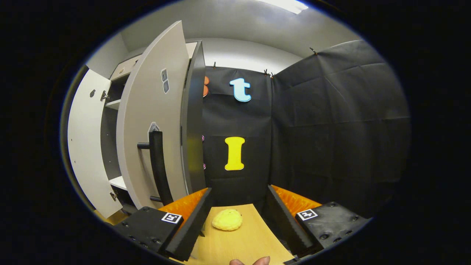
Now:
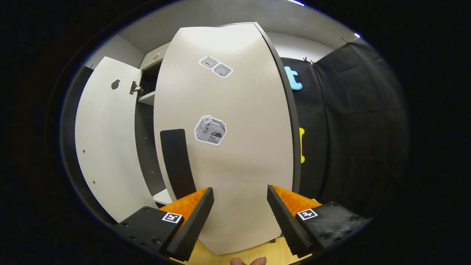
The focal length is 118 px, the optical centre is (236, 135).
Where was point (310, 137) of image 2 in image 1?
[251, 146]
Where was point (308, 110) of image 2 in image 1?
[252, 121]
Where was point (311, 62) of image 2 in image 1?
[271, 74]
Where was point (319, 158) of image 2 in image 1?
[261, 166]
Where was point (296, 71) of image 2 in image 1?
[249, 83]
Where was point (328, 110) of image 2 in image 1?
[274, 122]
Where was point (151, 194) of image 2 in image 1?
[108, 178]
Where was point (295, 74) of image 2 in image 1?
[247, 86]
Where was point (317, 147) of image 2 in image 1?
[258, 155]
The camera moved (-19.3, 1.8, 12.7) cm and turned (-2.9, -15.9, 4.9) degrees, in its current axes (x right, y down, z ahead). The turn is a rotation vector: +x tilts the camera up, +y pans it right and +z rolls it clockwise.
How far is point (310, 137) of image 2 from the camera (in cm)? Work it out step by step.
In image 1: (251, 146)
Lens distortion: too large to triangulate
Depth by eye: about 83.8 cm
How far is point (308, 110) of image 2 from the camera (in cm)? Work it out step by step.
In image 1: (252, 121)
Lens distortion: too large to triangulate
Depth by eye: about 84.5 cm
